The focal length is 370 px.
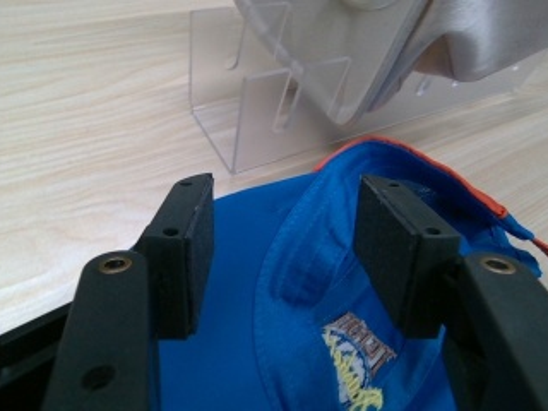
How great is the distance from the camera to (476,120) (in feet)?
1.015

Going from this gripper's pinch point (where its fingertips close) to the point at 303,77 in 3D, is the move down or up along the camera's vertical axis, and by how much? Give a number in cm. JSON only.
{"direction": "up", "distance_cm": 6.8}

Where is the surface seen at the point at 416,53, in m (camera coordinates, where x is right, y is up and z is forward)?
(0.068, 0.072, 0.179)

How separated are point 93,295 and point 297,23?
0.215 m

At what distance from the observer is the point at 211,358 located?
146 millimetres

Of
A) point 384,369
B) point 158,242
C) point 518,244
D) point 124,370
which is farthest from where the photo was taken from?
point 518,244

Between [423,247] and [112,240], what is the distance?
0.503 feet

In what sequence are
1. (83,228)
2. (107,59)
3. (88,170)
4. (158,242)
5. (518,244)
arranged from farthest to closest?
(107,59) → (518,244) → (88,170) → (83,228) → (158,242)

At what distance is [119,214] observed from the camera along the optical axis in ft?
0.632

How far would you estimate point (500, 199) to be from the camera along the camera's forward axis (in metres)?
0.256

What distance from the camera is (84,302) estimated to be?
0.204 ft

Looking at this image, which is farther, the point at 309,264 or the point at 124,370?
the point at 309,264

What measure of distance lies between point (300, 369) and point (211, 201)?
8.7 centimetres

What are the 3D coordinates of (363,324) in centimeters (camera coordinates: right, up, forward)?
(4.1, -5.5, 17.3)

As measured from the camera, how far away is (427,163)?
0.606ft

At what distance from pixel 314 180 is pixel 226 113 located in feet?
0.366

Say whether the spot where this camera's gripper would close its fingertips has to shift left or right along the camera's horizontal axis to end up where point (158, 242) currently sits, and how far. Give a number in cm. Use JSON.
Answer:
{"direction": "left", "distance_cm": 3.0}

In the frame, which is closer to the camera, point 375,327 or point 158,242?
point 158,242

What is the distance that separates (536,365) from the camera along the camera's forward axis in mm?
52

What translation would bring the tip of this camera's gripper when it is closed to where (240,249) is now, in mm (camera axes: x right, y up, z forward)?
(-20, -16, 43)

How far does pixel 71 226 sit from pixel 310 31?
173 millimetres

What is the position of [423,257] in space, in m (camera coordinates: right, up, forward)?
(0.032, -0.011, 0.080)

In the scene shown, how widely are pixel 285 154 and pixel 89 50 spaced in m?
0.173

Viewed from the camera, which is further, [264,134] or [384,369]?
[264,134]

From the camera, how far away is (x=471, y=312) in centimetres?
6.8

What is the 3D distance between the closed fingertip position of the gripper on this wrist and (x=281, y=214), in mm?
51

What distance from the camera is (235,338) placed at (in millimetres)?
152
